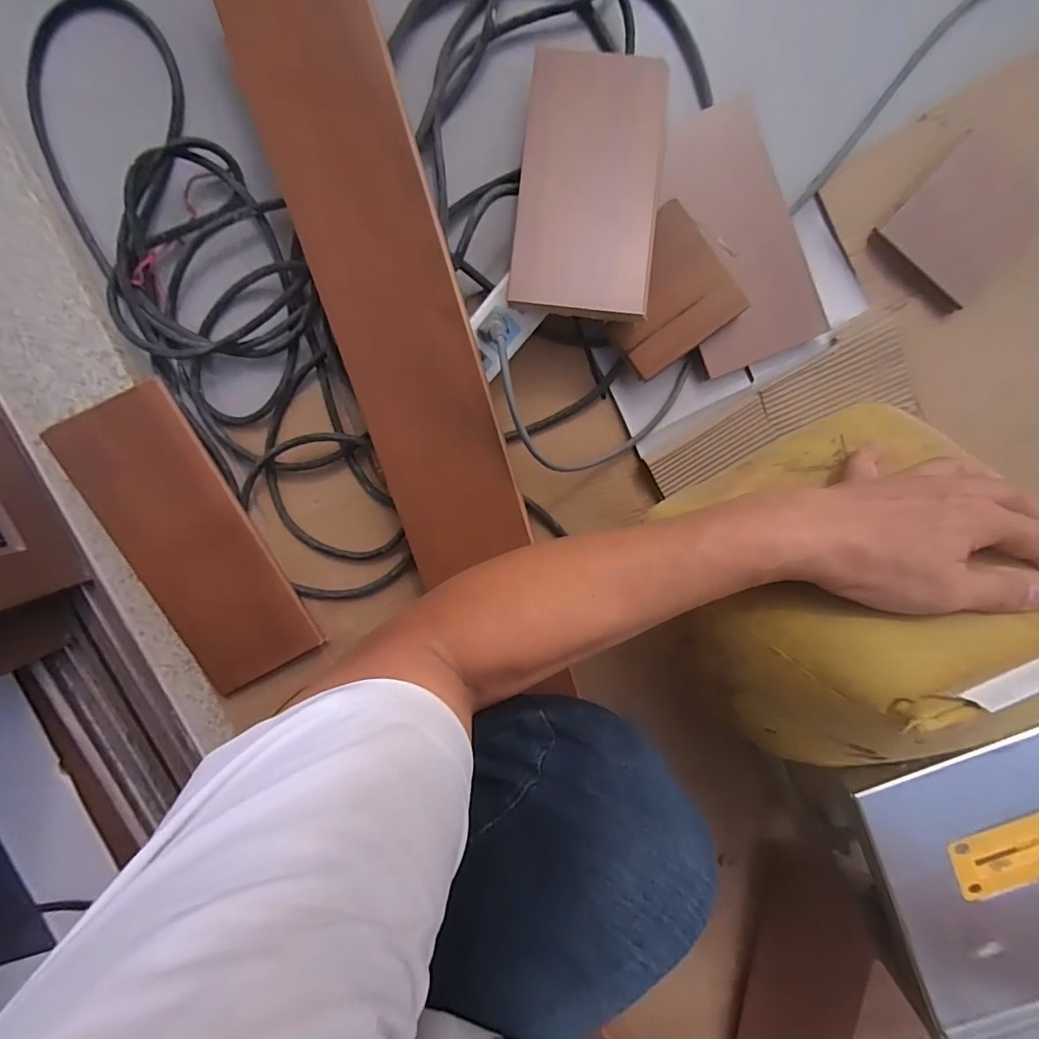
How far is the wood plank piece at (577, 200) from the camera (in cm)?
46.6
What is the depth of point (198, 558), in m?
0.54
